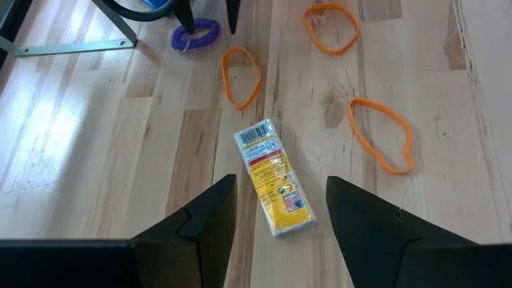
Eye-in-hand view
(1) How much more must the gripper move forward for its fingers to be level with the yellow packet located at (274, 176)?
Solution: 0.097 m.
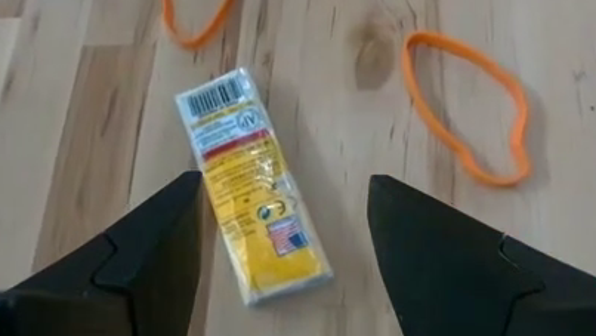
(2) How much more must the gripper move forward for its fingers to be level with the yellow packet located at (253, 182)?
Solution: 0.082 m.
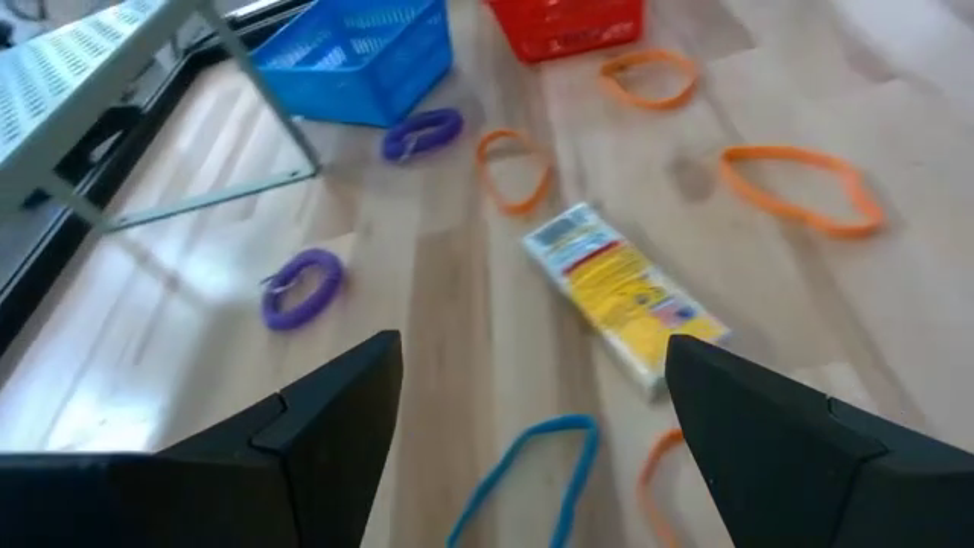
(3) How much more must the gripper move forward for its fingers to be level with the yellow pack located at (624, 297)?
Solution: 0.092 m.
